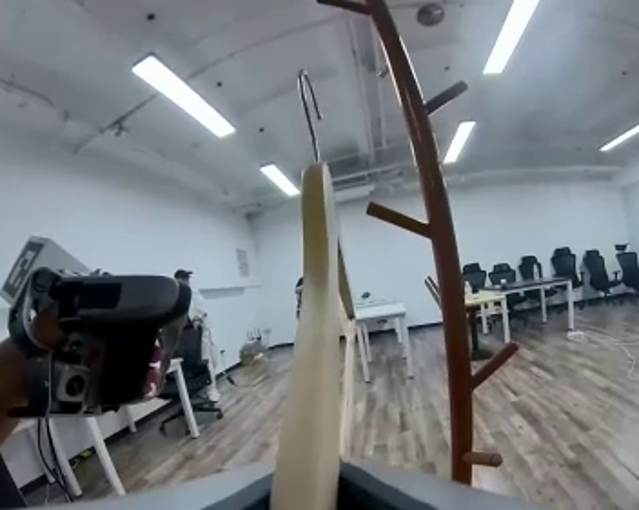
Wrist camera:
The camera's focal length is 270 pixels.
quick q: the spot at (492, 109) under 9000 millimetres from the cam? yes
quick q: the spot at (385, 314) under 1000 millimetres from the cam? no
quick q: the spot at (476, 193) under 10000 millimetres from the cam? yes
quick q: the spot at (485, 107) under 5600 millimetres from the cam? yes
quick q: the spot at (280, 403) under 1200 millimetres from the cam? no
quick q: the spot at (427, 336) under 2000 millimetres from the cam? no
